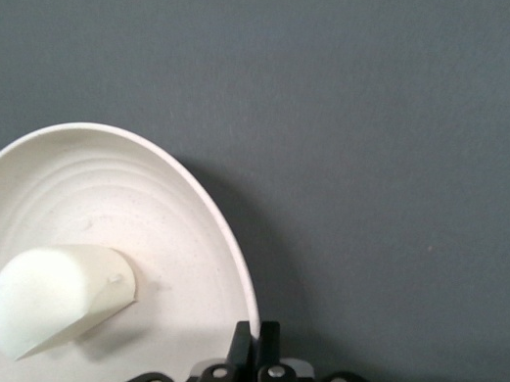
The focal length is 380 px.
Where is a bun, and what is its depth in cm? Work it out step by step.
Position in the image: (58, 298)
Endpoints: (41, 247), (76, 337)
Size in the image = sqrt((76 - 41)^2 + (337 - 247)^2) = 97 px
Real size: about 4.4 cm
Distance = focal length * real size / size in the image = 380 * 4.4 / 97 = 17.2 cm
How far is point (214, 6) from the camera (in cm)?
19.2
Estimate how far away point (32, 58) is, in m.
0.22
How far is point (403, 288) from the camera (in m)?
0.17
